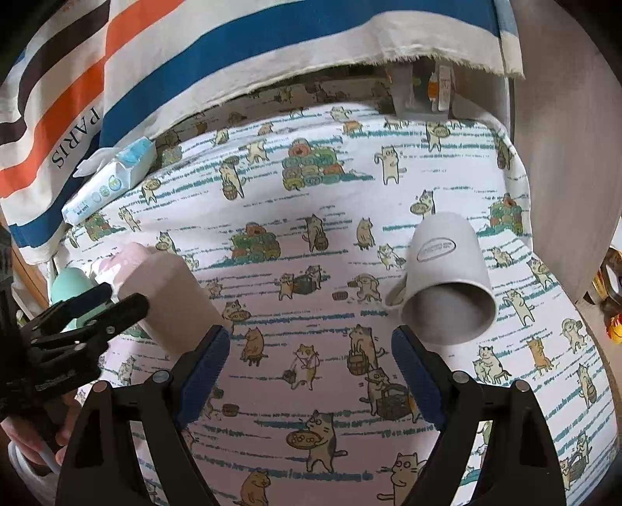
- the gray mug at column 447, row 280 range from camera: 0.141 meters
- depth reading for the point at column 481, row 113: 0.230 meters
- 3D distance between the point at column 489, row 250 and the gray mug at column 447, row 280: 0.194 meters
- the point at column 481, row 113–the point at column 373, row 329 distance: 0.340 meters
